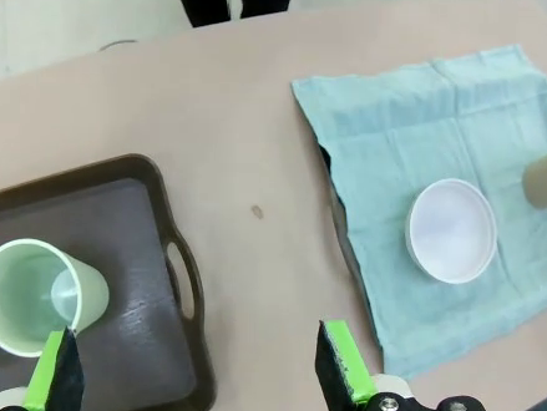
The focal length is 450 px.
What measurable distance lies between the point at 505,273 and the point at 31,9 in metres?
1.688

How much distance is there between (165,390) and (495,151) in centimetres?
50.1

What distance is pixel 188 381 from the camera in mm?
454

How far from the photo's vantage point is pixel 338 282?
1.640ft

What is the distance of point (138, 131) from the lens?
49.4 centimetres

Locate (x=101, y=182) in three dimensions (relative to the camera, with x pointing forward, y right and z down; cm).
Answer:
(47.0, -18.8, -2.6)

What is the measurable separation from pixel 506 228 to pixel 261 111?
34.7 cm

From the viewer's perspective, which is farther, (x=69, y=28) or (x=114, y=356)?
(x=69, y=28)

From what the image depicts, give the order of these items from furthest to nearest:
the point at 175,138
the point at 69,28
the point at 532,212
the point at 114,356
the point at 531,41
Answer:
the point at 69,28 > the point at 531,41 > the point at 532,212 > the point at 175,138 > the point at 114,356

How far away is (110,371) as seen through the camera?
1.446ft

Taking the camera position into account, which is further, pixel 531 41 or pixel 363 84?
pixel 531 41

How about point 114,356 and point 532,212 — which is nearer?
point 114,356

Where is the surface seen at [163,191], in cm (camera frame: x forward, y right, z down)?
(46.4, -11.5, -1.5)

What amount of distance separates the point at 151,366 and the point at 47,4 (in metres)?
1.509

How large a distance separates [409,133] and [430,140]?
3.0 cm

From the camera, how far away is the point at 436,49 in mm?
577

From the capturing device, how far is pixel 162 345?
0.455 metres

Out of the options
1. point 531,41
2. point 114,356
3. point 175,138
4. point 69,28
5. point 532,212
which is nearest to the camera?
point 114,356

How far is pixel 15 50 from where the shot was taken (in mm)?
1367

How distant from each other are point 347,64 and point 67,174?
36.0cm

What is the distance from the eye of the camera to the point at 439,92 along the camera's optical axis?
52.9 cm

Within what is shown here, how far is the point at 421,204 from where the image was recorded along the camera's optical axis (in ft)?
1.607

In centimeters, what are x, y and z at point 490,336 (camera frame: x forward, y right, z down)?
(51.3, 27.7, 16.3)
